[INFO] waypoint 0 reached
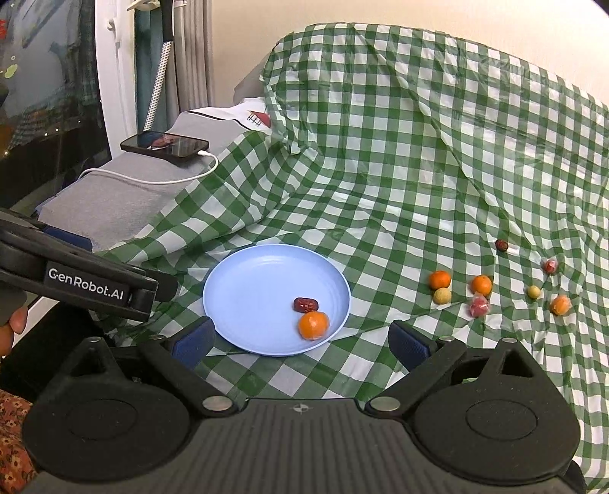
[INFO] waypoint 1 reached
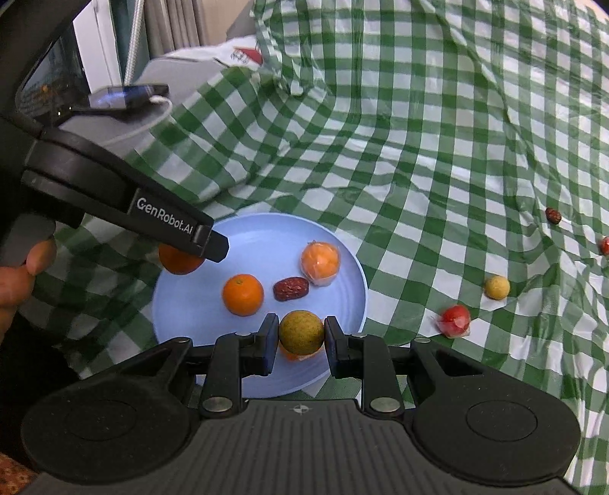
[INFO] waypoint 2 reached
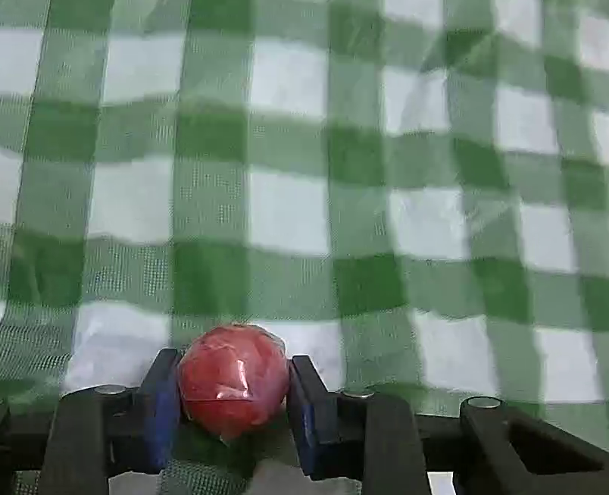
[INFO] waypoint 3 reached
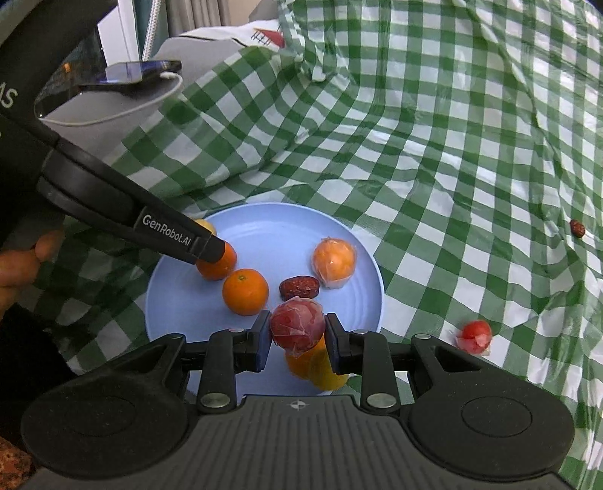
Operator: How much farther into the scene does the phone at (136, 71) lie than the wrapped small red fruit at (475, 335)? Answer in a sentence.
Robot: The depth gap between the wrapped small red fruit at (475, 335) and the farther phone at (136, 71) is 54 millimeters.
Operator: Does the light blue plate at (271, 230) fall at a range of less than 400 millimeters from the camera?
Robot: Yes
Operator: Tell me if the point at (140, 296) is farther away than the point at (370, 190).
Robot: No
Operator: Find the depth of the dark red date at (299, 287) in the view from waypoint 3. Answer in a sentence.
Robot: The depth of the dark red date at (299, 287) in the view from waypoint 3 is 229 millimeters.
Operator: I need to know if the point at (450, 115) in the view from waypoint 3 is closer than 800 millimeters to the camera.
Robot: Yes
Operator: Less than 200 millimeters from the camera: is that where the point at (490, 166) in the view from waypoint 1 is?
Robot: No
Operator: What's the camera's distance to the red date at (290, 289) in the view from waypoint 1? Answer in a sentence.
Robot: Seen from the camera, the red date at (290, 289) in the view from waypoint 1 lies at a depth of 259 millimeters.
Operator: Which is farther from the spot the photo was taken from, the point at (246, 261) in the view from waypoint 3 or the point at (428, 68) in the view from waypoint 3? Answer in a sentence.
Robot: Out of the point at (246, 261) in the view from waypoint 3 and the point at (428, 68) in the view from waypoint 3, the one further from the camera is the point at (428, 68) in the view from waypoint 3.
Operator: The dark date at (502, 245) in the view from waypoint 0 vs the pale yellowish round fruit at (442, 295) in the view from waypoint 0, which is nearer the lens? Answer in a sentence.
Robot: Of the two, the dark date at (502, 245) in the view from waypoint 0 and the pale yellowish round fruit at (442, 295) in the view from waypoint 0, the one nearest the camera is the pale yellowish round fruit.
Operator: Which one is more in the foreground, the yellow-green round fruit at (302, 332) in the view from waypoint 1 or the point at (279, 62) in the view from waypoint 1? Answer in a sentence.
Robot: Of the yellow-green round fruit at (302, 332) in the view from waypoint 1 and the point at (279, 62) in the view from waypoint 1, the shallower in depth is the yellow-green round fruit at (302, 332) in the view from waypoint 1.
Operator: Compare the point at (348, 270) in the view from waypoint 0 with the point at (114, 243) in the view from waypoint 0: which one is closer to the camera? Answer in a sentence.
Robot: Of the point at (348, 270) in the view from waypoint 0 and the point at (114, 243) in the view from waypoint 0, the shallower in depth is the point at (114, 243) in the view from waypoint 0.
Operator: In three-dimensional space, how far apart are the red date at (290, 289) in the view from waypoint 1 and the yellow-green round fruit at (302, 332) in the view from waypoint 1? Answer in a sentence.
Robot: The real-world distance between the red date at (290, 289) in the view from waypoint 1 and the yellow-green round fruit at (302, 332) in the view from waypoint 1 is approximately 136 millimeters.
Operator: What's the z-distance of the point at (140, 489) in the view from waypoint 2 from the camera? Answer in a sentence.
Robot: The image puts the point at (140, 489) in the view from waypoint 2 at a depth of 120 millimeters.
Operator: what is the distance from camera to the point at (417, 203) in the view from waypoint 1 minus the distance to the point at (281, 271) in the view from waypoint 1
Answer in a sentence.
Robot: Along the optical axis, the point at (417, 203) in the view from waypoint 1 lies beyond the point at (281, 271) in the view from waypoint 1 by 67 millimeters.
